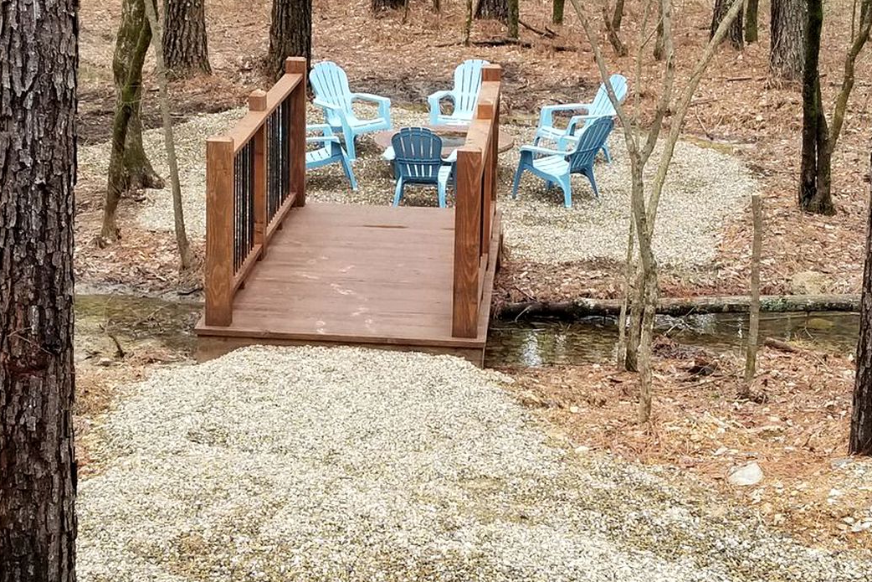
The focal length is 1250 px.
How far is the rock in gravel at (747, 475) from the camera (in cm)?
505.5
